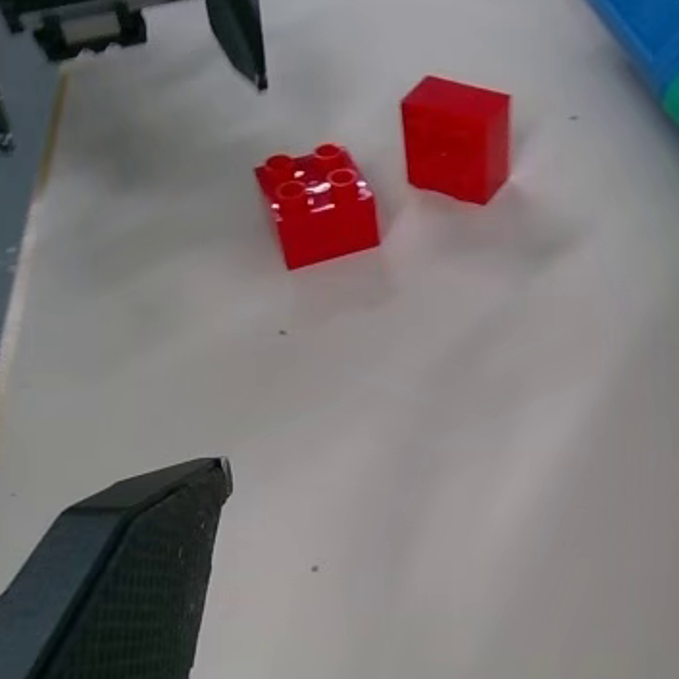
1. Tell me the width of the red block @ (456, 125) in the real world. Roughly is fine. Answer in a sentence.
Width-wise, the red block @ (456, 125) comes in at 0.03 m.
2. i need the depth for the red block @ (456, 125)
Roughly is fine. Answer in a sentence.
Seen from the camera, the red block @ (456, 125) lies at a depth of 0.24 m.
